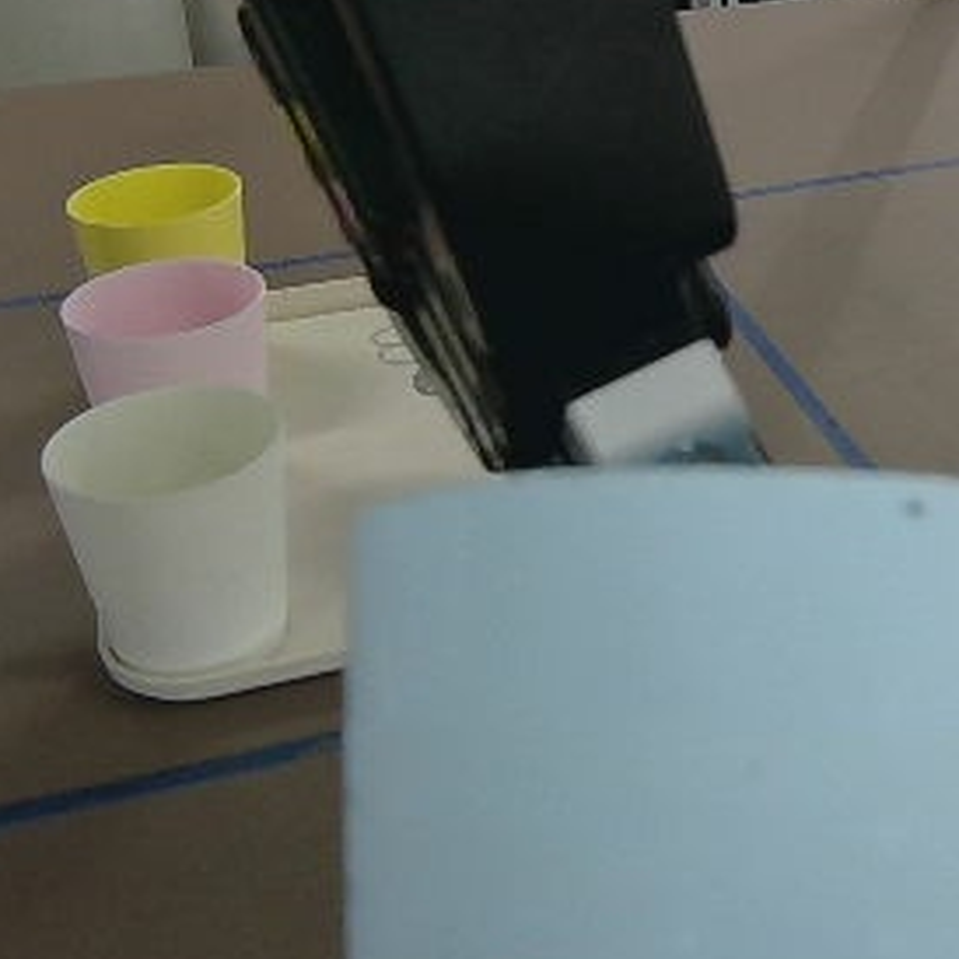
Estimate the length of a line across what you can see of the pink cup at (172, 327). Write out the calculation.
Real size ≈ 7.1 cm
Edges: (69, 337), (265, 320)
Apparent size = √((265 − 69)² + (337 − 320)²) = 197 px
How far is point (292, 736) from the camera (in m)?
0.525
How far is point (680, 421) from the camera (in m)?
0.214
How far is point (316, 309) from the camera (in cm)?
81.7
